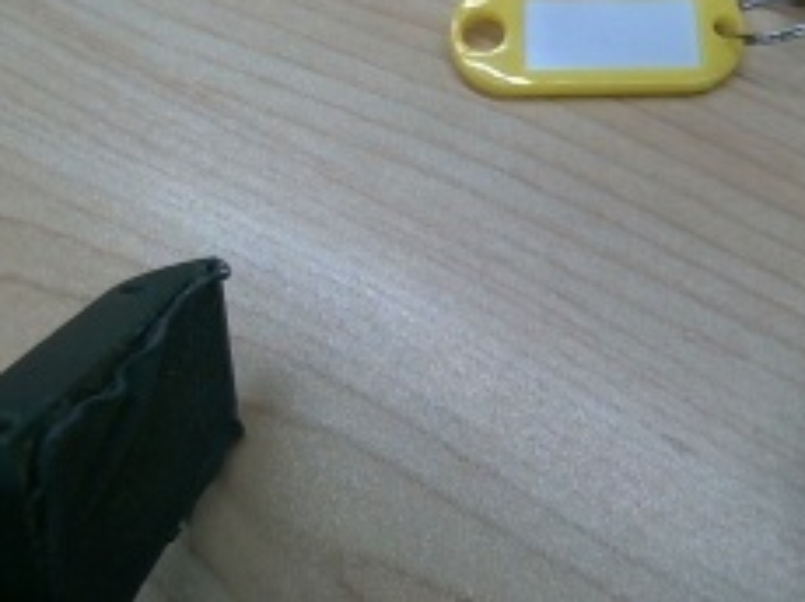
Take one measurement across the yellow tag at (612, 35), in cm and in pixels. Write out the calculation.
Actual span ≈ 4.7 cm
Opposite edges: (453, 35), (740, 35)
Span in the image = 740 - 453 = 287 px
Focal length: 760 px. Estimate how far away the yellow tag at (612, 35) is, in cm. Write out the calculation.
Distance from the camera = focal length · actual span / span in the image = 760 · 4.7 / 287 = 12.4 cm
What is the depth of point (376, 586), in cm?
9.0
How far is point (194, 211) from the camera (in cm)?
11.3
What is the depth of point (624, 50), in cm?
12.2
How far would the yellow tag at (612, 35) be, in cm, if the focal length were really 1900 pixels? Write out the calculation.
Distance from the camera = focal length · actual span / span in the image = 1900 · 4.7 / 287 = 31.1 cm
